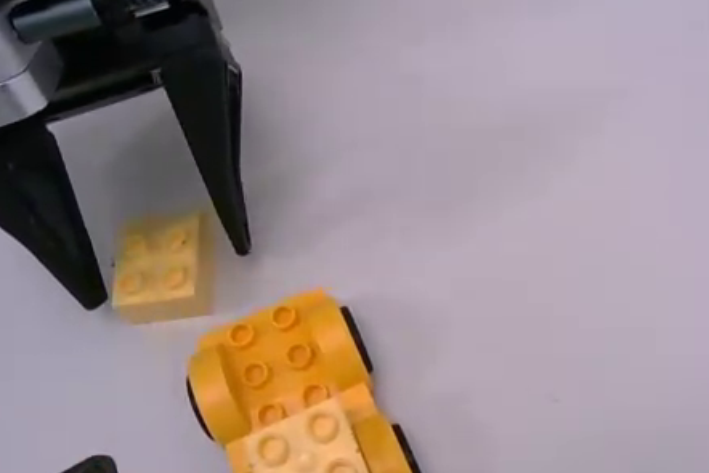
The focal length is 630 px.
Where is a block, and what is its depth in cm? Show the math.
Position in the image: (166, 255)
Opposite edges: (162, 218), (162, 319)
Size in the image = 319 - 218 = 101 px
Real size ≈ 4.1 cm
Distance from the camera = focal length · real size / size in the image = 630 · 4.1 / 101 = 25.6 cm
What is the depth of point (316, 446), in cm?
19.0
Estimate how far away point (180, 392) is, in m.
0.238
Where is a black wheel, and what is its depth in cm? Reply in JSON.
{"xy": [398, 432], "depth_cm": 20.8}
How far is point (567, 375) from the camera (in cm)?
23.6
